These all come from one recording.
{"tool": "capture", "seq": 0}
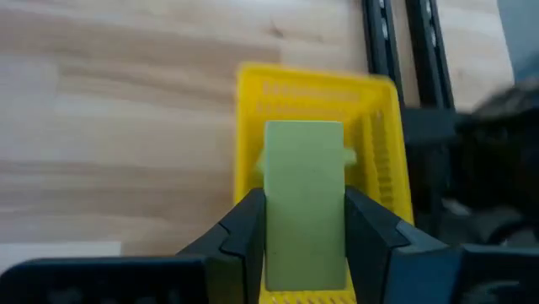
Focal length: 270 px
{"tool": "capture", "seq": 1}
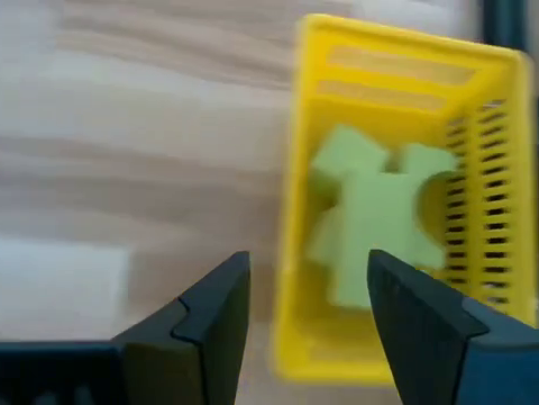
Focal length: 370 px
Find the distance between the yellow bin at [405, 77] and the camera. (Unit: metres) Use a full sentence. Measured from the camera, the yellow bin at [405, 77] is 0.19 meters away.
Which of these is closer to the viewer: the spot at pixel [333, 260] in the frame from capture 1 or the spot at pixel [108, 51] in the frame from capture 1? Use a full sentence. Looking at the spot at pixel [333, 260] in the frame from capture 1 and the spot at pixel [108, 51] in the frame from capture 1, what sits nearer the lens is the spot at pixel [333, 260] in the frame from capture 1.
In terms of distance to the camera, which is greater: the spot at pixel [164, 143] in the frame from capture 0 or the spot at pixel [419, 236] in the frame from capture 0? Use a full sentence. Measured from the camera, the farther of the spot at pixel [164, 143] in the frame from capture 0 and the spot at pixel [419, 236] in the frame from capture 0 is the spot at pixel [164, 143] in the frame from capture 0.
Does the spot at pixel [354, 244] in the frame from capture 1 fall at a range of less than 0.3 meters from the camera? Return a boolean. True
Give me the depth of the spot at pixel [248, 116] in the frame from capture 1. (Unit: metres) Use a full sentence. The spot at pixel [248, 116] in the frame from capture 1 lies at roughly 0.21 meters from the camera.
